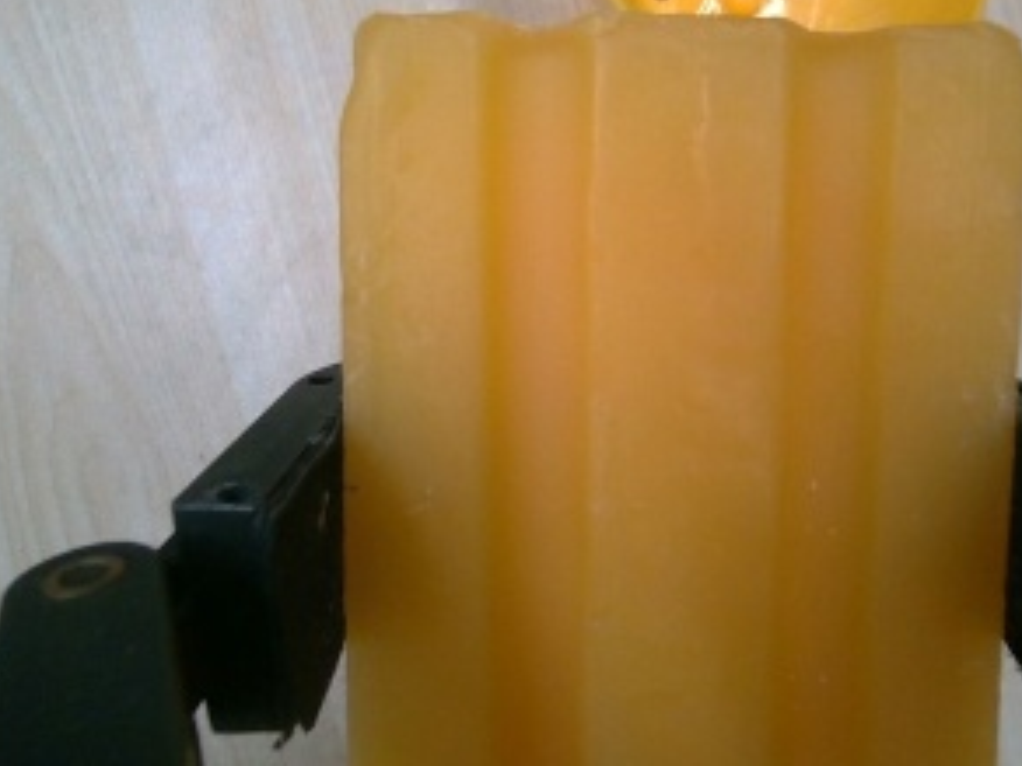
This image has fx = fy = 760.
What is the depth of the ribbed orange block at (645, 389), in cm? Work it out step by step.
Real size ≈ 6.5 cm
Opposite edges: (348, 389), (1013, 389)
Size in pixels = 1013 − 348 = 665 px
Distance = focal length × real size / size in pixels = 760 × 6.5 / 665 = 7.4 cm
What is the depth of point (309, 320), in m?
0.18
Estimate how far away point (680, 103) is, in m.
0.07
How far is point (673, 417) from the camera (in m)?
0.07
